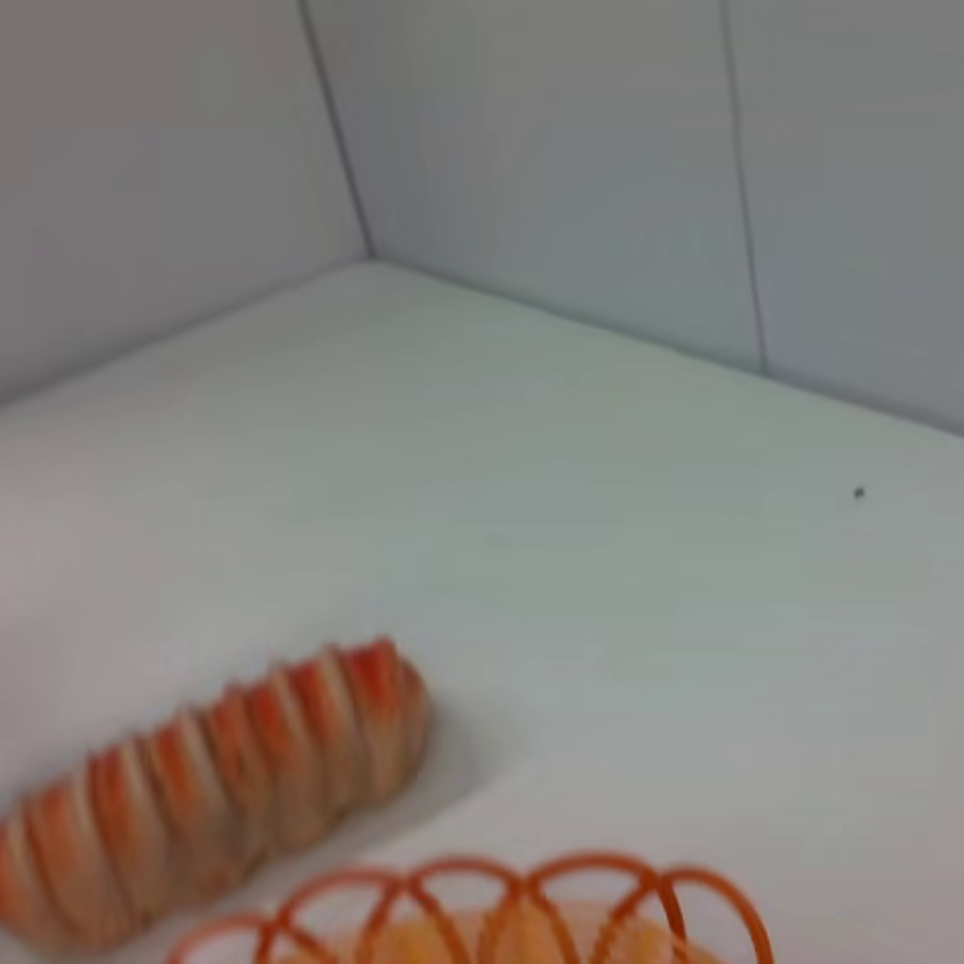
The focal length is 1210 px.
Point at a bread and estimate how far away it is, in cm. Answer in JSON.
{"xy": [165, 822], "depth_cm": 35.5}
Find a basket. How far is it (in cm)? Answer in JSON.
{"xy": [527, 924], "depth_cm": 29.6}
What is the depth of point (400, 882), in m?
0.35
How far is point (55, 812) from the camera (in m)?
0.36
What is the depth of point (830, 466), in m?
0.50
